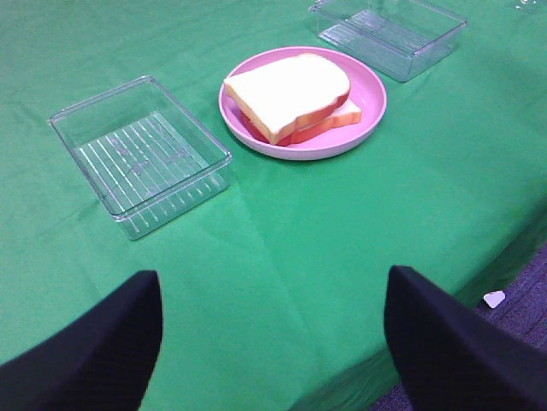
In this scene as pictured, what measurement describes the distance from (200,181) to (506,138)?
14.61 inches

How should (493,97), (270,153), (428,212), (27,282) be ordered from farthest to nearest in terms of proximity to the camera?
1. (493,97)
2. (270,153)
3. (428,212)
4. (27,282)

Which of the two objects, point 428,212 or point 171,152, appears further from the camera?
point 171,152

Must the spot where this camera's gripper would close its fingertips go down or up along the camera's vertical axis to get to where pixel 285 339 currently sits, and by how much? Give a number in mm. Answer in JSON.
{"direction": "down", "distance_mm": 99}

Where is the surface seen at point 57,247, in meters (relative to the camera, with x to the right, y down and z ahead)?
(-0.216, 0.061, 0.430)

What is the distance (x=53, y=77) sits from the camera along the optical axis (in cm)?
62.6

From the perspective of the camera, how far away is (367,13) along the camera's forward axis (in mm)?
716

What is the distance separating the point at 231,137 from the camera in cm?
52.8

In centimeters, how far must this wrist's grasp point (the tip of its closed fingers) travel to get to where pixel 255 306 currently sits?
27.2

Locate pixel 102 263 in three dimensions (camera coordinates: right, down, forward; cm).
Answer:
(-16.6, 7.5, 41.6)

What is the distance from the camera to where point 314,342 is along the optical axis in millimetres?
360

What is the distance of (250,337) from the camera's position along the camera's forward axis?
1.193ft

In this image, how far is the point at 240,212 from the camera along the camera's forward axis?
0.452 meters

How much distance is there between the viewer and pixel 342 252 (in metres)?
0.416

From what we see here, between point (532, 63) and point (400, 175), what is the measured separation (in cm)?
31.5

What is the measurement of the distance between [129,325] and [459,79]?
0.606m

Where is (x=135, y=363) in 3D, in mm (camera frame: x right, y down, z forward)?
(-32, 41, 99)

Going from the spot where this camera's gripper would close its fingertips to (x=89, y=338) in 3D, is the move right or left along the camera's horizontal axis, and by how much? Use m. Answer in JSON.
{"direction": "left", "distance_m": 0.035}

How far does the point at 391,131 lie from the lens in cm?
52.8

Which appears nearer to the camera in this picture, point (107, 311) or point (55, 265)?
point (107, 311)

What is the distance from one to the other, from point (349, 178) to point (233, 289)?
18.3 centimetres

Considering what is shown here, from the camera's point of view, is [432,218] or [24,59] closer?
[432,218]

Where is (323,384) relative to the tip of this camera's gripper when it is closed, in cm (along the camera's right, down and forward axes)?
(4.2, 12.7, 22.2)

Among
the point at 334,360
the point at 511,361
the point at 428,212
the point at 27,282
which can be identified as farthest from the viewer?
the point at 428,212

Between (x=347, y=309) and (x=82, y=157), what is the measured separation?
0.356 metres

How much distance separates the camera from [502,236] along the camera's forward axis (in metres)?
0.436

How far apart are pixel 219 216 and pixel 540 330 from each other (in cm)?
101.0
